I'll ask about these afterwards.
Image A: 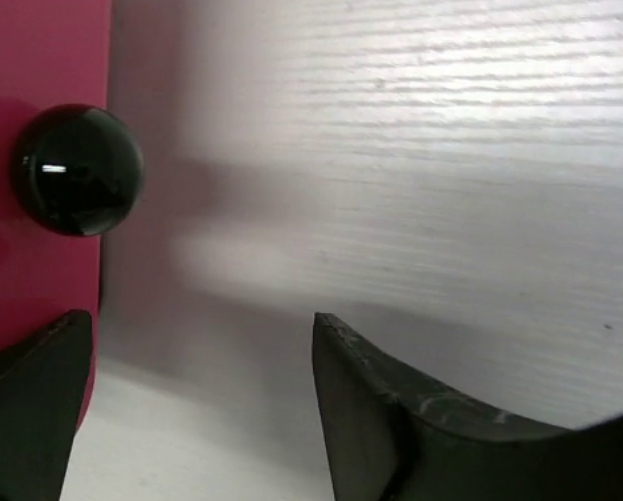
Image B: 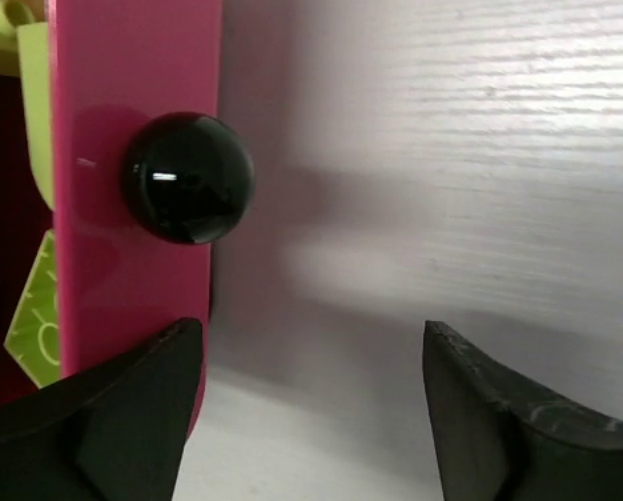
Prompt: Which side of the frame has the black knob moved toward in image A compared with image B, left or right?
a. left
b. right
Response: a

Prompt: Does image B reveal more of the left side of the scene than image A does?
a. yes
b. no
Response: a

